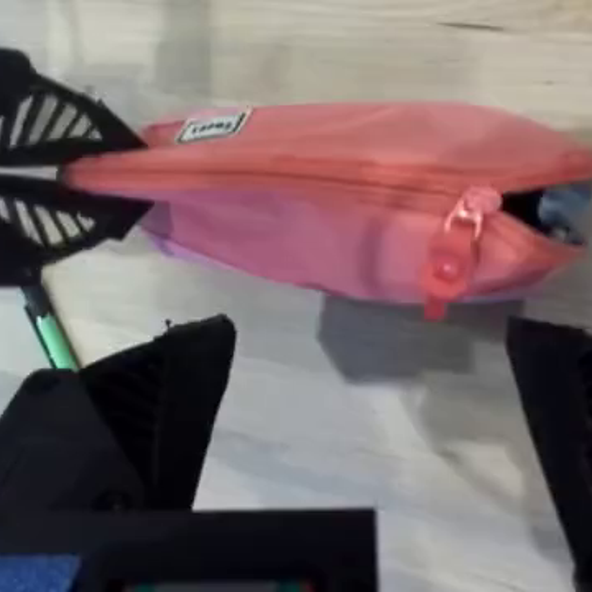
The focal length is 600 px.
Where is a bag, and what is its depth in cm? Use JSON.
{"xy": [397, 203], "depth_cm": 21.9}
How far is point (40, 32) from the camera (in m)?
0.350
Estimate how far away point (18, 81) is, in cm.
22.5
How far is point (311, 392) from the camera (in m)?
0.331
